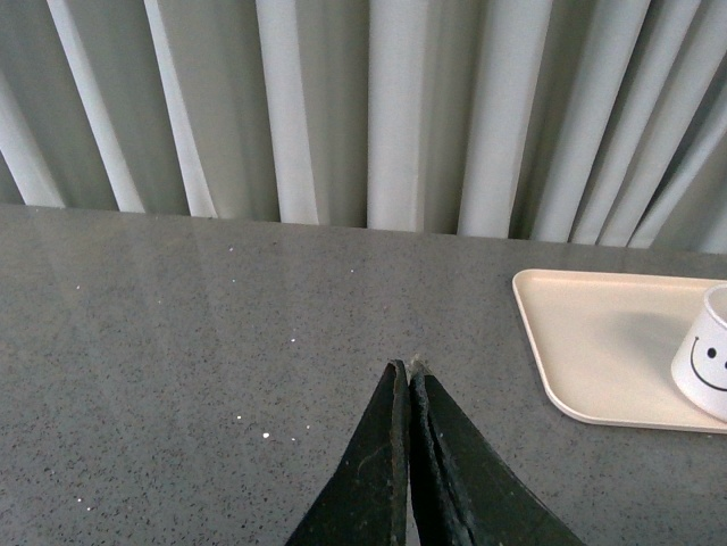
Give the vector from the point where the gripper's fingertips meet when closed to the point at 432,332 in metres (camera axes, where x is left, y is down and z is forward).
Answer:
(-0.062, 0.033, 0.362)

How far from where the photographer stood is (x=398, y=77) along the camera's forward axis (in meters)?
0.523

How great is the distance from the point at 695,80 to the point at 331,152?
42.5 cm

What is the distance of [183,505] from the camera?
0.306 metres

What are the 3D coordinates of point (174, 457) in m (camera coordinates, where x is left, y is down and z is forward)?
(0.141, 0.134, 0.338)

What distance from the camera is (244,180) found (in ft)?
2.177

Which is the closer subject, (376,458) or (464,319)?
(376,458)

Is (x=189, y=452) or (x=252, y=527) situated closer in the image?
(x=252, y=527)

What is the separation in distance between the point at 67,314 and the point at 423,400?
51.7cm

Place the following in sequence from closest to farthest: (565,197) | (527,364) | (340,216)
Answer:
(527,364), (565,197), (340,216)

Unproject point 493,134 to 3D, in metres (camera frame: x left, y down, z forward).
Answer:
(-0.161, -0.178, 0.556)

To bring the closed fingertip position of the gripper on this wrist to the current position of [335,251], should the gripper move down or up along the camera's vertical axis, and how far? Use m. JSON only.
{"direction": "up", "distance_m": 0.058}

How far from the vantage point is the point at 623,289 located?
0.536 meters

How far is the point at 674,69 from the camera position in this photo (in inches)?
19.32

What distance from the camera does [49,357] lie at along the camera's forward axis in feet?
1.395

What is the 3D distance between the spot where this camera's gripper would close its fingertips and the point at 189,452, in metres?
0.298

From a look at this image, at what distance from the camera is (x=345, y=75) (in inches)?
22.18

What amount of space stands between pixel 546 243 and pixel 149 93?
1.894ft

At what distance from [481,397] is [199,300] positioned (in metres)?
0.316

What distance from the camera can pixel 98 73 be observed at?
55.3cm

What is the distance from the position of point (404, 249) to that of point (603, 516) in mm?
380

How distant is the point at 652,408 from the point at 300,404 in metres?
0.300

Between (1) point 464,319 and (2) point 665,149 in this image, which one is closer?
(1) point 464,319

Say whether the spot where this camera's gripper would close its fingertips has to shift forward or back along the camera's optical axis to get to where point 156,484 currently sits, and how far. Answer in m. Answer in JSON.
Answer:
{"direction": "forward", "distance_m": 0.217}

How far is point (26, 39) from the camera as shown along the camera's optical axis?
0.574 metres

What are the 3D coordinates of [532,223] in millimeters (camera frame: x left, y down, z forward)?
(-246, -81, 657)

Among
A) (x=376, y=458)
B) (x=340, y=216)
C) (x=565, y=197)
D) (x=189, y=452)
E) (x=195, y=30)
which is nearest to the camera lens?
(x=376, y=458)
